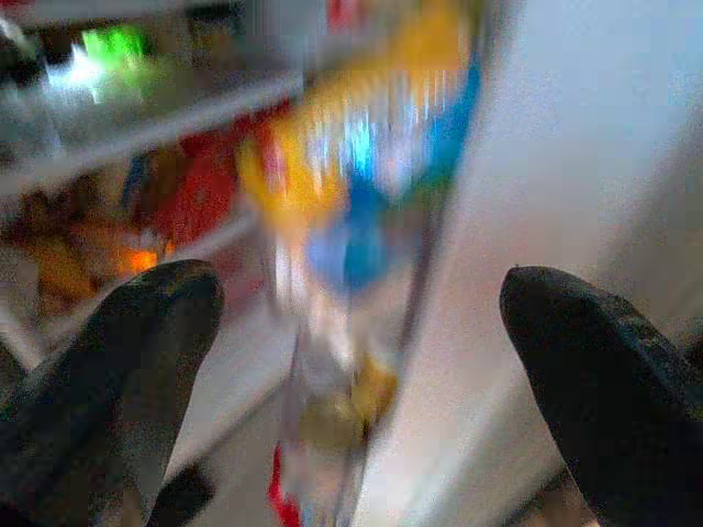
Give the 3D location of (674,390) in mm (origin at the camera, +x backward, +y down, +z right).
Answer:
(-59, 18, 43)

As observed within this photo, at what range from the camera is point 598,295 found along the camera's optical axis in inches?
2.96

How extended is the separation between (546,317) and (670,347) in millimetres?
21

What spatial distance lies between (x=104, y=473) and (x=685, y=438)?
0.077 metres

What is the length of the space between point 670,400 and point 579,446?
0.072 ft

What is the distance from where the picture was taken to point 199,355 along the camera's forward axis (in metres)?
0.092

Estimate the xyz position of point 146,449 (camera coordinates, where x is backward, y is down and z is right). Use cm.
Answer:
(-6.8, 3.0, -3.2)

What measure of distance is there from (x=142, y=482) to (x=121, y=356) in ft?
0.071

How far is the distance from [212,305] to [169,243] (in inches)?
24.53

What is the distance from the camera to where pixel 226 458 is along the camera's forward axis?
0.824 metres

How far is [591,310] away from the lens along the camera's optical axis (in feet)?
0.236

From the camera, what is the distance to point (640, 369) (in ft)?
0.205

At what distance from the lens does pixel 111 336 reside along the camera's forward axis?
65mm

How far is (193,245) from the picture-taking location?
709 mm

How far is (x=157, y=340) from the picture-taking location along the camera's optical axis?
0.223 feet

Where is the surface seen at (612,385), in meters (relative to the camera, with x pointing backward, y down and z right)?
(-0.068, 0.020, 0.040)

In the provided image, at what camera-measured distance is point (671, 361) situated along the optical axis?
2.50 inches
